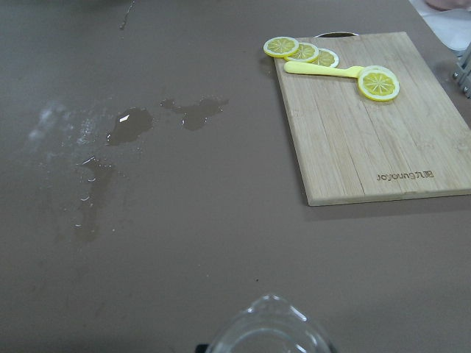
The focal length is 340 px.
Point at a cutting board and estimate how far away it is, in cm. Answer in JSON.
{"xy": [365, 150], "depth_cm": 43.8}
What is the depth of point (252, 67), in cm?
56.7
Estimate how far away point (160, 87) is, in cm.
54.0
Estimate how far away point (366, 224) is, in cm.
39.3
